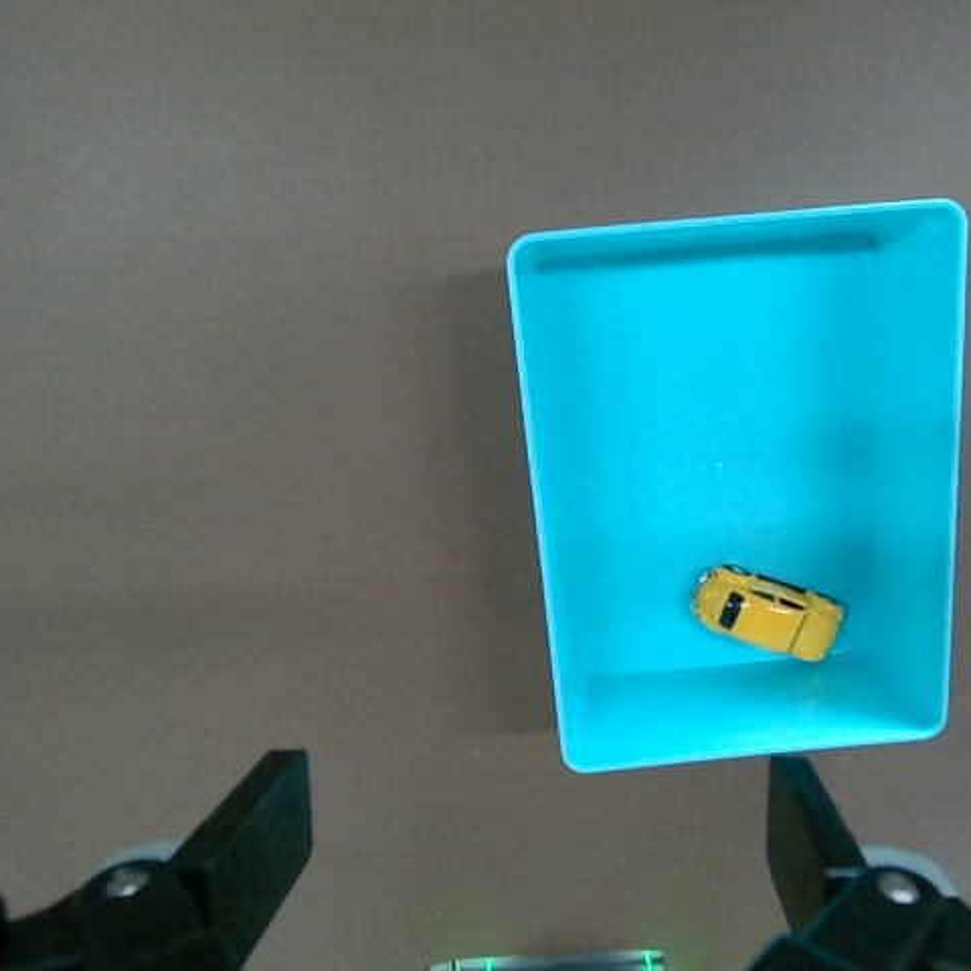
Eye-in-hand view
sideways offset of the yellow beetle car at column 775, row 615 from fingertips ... Right 13.5 centimetres
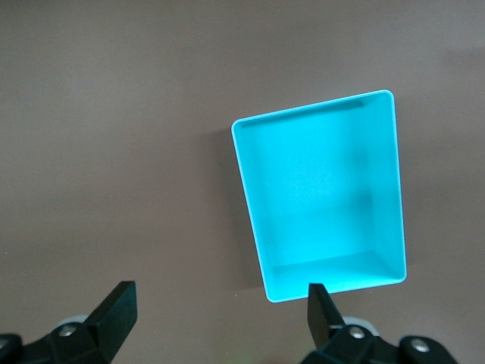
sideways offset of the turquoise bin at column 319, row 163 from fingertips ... Right 15.5 centimetres
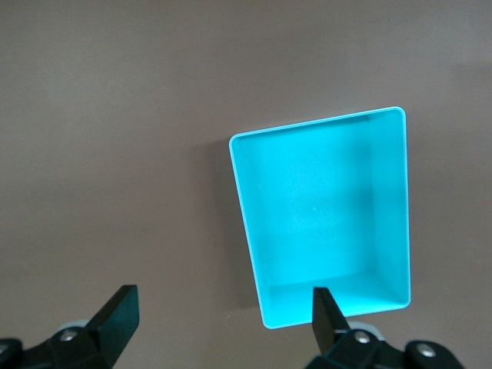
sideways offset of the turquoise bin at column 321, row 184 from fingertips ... Right 14.4 centimetres
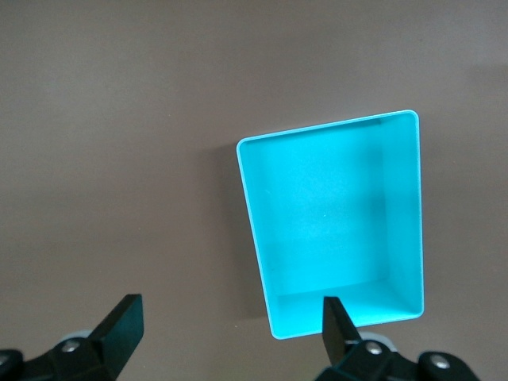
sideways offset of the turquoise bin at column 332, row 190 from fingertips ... Right 14.4 centimetres
